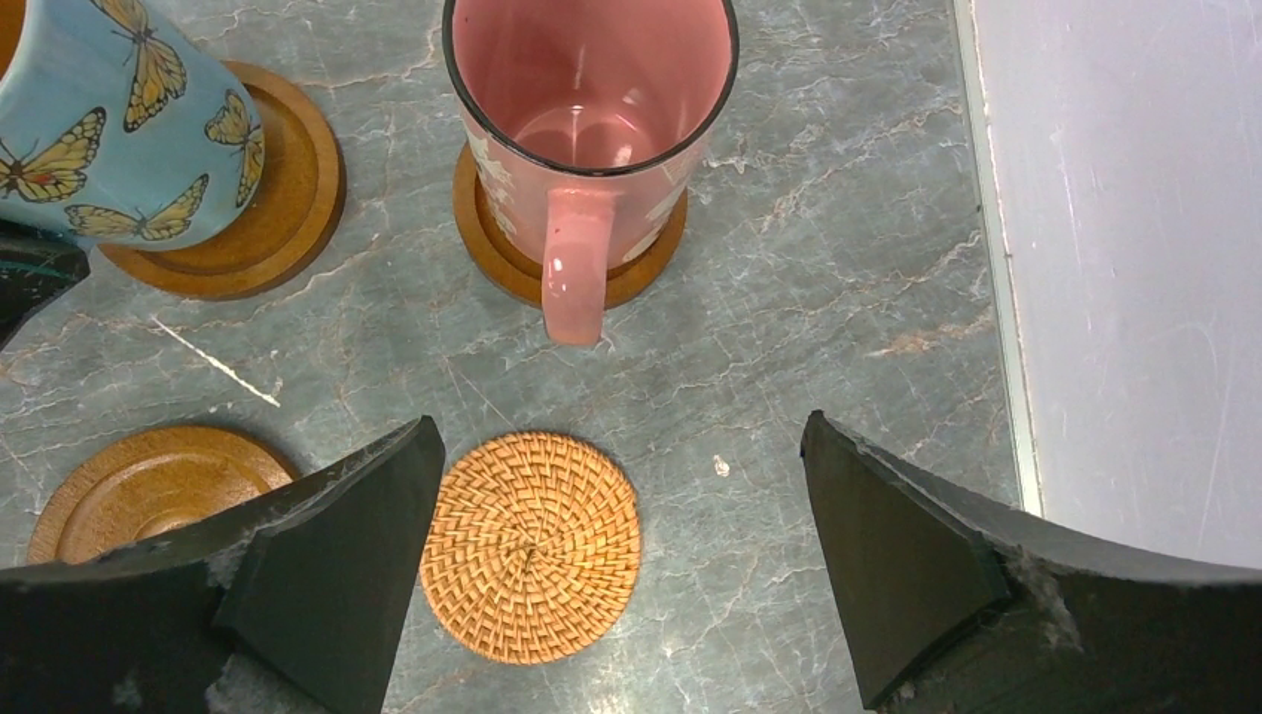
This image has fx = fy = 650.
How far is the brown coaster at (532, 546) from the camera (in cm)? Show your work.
Actual size ~ 9.9 cm
Edge pixels: (504, 662), (563, 436)
Size in the image = sqrt((563 - 504)**2 + (662 - 436)**2) = 234 px
Distance from the camera = focal length * actual size / size in the image = 650 * 9.9 / 234 = 27.5 cm
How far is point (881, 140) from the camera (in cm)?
33.2
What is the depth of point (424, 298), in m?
0.296
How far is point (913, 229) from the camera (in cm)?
32.7
